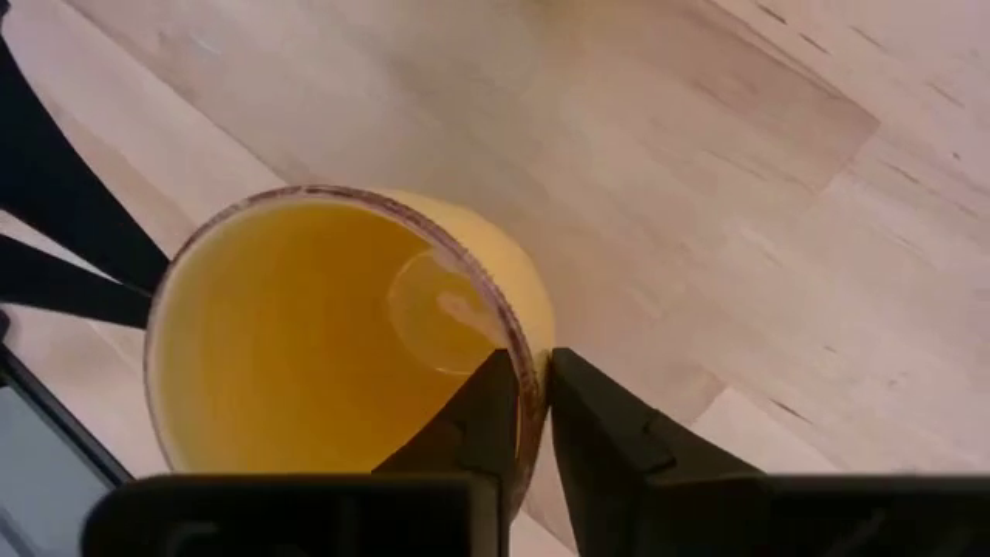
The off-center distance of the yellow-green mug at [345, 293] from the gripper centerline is 5.8 centimeters left.
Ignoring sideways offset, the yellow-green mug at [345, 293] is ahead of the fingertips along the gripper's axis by 5.8 centimeters.
